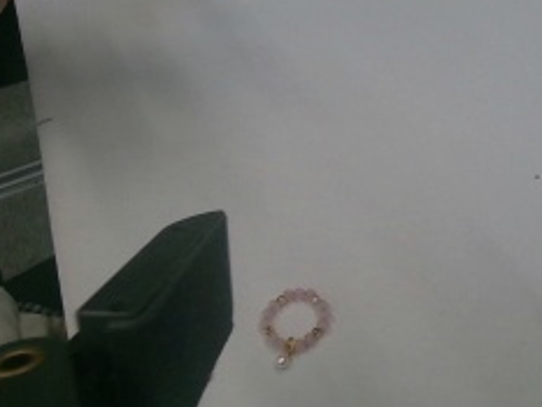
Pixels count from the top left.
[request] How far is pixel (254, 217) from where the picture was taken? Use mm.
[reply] around 242 mm
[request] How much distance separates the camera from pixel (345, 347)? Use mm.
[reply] around 192 mm
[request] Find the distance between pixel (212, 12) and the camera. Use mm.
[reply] around 370 mm
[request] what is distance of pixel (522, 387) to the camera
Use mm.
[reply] around 169 mm
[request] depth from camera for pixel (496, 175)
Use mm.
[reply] around 233 mm
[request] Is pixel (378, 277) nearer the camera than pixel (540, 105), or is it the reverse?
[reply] pixel (378, 277)
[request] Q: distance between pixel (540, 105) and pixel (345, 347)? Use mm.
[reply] around 175 mm
